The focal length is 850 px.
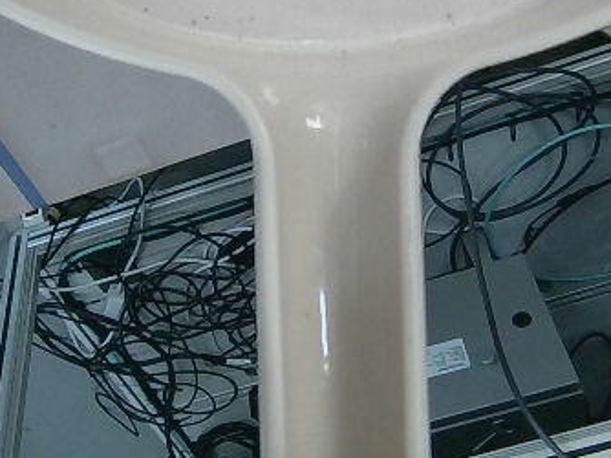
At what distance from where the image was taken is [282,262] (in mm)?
155

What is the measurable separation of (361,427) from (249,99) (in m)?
0.064

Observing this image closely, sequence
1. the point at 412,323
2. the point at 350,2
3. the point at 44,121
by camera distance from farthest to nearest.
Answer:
1. the point at 44,121
2. the point at 350,2
3. the point at 412,323

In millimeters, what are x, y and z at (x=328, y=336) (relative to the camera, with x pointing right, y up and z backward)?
(4, -20, -158)

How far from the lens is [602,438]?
0.718m

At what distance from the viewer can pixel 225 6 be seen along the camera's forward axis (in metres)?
0.196

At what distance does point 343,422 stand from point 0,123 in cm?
44.8

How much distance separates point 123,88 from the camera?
535mm

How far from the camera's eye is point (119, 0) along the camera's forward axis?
0.636 ft

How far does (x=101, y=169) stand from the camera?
578mm

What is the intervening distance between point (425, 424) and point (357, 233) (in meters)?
0.036

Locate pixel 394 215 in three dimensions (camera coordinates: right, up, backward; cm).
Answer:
(1.6, 0.2, -15.4)

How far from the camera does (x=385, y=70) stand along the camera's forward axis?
6.56 inches

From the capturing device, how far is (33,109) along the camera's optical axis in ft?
1.766

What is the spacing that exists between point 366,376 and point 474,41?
0.072m

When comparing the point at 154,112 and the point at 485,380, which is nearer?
the point at 154,112

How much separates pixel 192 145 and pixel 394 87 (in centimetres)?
42.1

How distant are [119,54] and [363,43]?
5.6 centimetres

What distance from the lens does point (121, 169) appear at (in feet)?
1.902

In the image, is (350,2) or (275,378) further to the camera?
(350,2)

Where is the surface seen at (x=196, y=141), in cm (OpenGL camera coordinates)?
(-7.3, 5.8, -57.0)

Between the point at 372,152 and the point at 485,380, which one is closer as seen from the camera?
the point at 372,152

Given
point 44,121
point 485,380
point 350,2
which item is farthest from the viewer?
point 485,380
